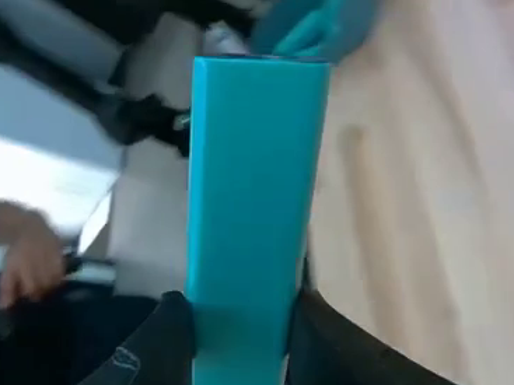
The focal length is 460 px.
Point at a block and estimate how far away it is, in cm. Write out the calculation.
Location: (251, 212)
Endpoints: (187, 222), (306, 229)
Size in pixels = sqrt((306 - 187)^2 + (229 - 222)^2) = 119 px
Actual size ≈ 2.4 cm
Depth = focal length * actual size / size in pixels = 460 * 2.4 / 119 = 9.3 cm
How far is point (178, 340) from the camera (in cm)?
8.2
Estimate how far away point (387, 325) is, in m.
0.381
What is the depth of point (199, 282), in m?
0.097
